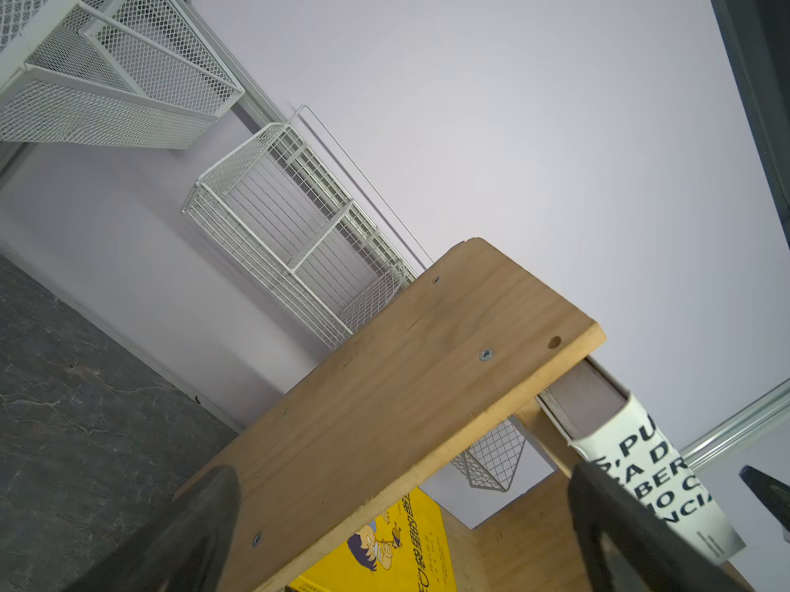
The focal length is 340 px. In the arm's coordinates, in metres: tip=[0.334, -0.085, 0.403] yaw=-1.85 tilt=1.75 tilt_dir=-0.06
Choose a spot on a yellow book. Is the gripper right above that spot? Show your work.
Yellow book: at (392, 561)
Going straight down, the gripper lands: below the image
Offset right in the image ≈ 0.160 m
Offset up in the image ≈ 0.176 m
Image right, in the arm's axes = (cos(yaw), sin(yaw)) = (cos(-1.85), sin(-1.85)) = (-0.276, -0.961)
Image up, in the arm's axes = (-sin(yaw), cos(yaw)) = (0.961, -0.276)
Move = offset right × image right + offset up × image up = 0.160 × (-0.276, -0.961) + 0.176 × (0.961, -0.276) = (0.125, -0.202) m
Goal = tip + move = (0.334, -0.085) + (0.125, -0.202) = (0.459, -0.287) m
Length of the move = √(0.125² + (-0.202)²) = 0.238 m
Lined up (within 0.02 m)? 0.238 ≥ 0.02, so no
